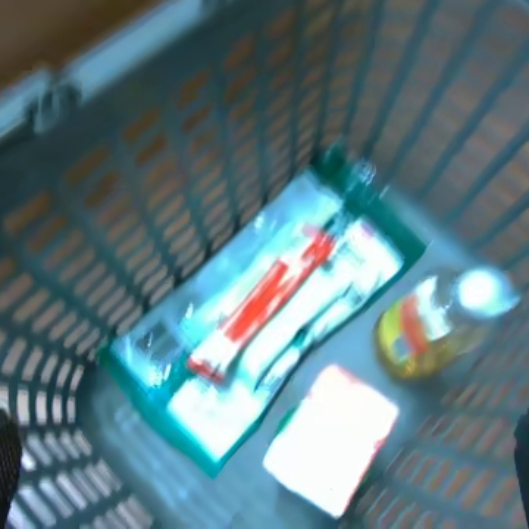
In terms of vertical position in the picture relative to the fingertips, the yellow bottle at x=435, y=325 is further up.
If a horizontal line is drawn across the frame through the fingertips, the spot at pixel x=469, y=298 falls above it.
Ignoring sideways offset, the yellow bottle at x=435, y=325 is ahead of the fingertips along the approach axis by 19 centimetres.
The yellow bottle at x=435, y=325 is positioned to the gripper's right.
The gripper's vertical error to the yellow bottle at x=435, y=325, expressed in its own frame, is 10 centimetres down.
